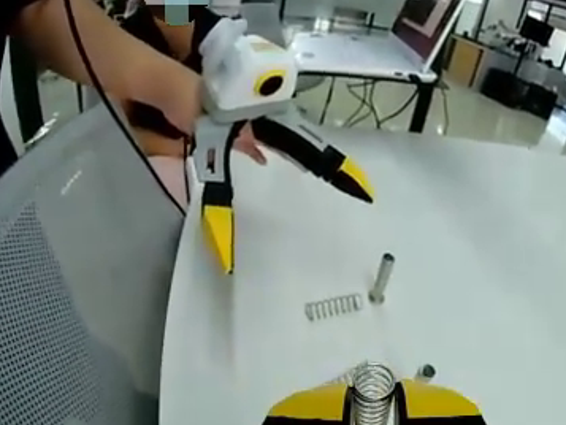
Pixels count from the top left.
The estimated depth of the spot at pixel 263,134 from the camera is 32.0cm.
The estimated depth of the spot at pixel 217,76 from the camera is 25.3cm.
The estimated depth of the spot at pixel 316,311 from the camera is 30.2cm.
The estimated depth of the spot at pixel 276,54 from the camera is 24.8cm.
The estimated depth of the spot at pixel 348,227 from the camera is 40.5cm.
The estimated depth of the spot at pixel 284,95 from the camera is 28.4cm.
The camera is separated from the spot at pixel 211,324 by 28.9cm.
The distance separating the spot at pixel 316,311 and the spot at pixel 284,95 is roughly 19.7cm.
